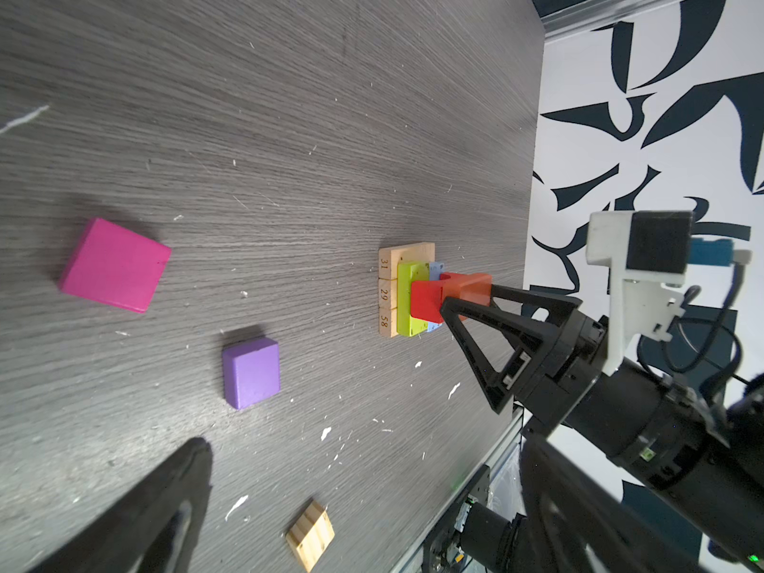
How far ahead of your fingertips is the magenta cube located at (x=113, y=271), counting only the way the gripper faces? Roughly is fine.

6 centimetres

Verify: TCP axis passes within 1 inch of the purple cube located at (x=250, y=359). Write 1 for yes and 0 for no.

0

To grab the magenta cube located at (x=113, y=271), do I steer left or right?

left

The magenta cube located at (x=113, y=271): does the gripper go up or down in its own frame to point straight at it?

up

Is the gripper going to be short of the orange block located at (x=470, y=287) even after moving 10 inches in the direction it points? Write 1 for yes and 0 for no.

0

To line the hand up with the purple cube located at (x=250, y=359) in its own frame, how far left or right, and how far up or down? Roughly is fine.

6 centimetres to the left; 3 centimetres down

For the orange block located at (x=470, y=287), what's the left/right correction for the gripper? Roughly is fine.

9 centimetres to the right

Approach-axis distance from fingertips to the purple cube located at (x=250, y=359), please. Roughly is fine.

8 centimetres

